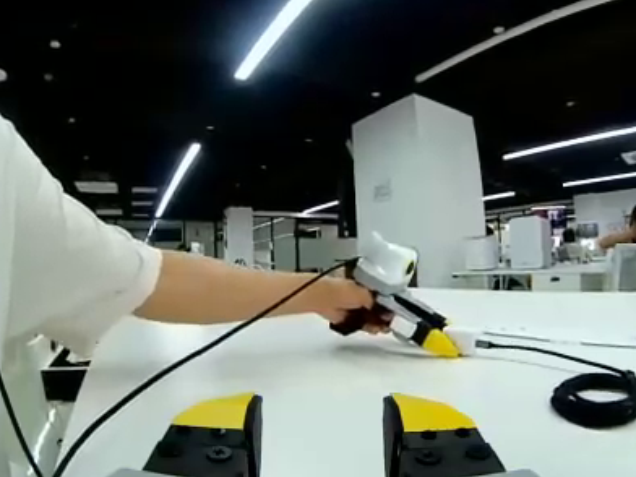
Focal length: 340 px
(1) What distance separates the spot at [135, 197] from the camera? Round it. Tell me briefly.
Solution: Roughly 5.3 m from the viewpoint.
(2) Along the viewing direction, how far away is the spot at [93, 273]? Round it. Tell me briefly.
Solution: 0.3 m from the camera.
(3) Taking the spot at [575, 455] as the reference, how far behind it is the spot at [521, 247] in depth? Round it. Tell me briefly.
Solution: by 2.2 m
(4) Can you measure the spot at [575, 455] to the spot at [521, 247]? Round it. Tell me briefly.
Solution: Best guess: 2.6 m.
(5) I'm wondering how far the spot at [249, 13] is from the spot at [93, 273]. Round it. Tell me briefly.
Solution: Roughly 2.7 m in a straight line.
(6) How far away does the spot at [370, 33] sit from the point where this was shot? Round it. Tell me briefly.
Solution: 2.5 m, roughly.
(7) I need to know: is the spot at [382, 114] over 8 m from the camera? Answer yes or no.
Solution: no
